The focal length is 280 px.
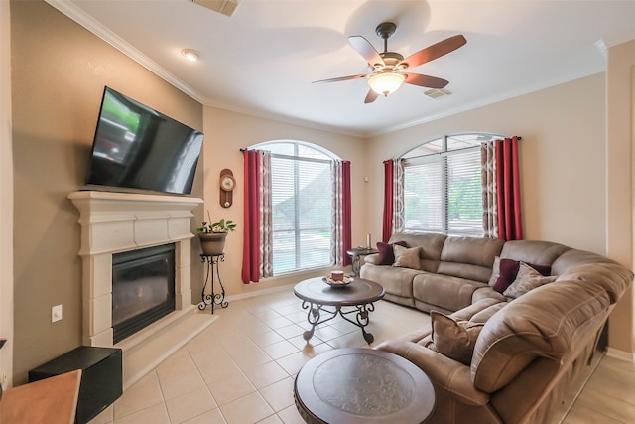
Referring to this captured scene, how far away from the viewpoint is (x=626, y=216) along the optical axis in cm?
249

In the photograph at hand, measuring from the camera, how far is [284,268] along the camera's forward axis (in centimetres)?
486

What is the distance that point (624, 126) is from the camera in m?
2.49

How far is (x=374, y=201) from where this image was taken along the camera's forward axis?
223 inches

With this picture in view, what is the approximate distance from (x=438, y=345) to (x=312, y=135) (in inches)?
166

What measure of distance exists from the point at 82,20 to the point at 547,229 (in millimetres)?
5169

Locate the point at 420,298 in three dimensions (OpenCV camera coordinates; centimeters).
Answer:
(137, 115, 367)

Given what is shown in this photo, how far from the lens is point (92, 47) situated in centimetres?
229

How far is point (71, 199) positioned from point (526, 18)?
382 centimetres

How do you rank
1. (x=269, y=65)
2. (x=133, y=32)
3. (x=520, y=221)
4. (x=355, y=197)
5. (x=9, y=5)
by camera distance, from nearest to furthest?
(x=9, y=5) → (x=133, y=32) → (x=269, y=65) → (x=520, y=221) → (x=355, y=197)

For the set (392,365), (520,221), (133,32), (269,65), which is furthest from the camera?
(520,221)

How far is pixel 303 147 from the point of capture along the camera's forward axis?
5.14 m

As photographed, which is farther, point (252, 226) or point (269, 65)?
point (252, 226)

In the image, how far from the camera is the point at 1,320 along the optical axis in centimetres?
167

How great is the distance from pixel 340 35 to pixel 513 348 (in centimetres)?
251

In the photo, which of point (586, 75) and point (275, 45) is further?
point (586, 75)

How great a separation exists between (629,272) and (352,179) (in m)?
4.10

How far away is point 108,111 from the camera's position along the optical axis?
2.11m

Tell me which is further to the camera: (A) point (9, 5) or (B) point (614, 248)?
(B) point (614, 248)

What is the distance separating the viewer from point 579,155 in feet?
10.4

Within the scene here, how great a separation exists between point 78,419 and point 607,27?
16.1 ft

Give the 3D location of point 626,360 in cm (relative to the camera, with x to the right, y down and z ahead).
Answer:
(279, 134, 248)

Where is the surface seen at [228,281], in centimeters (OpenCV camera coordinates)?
(-134, 104, 414)
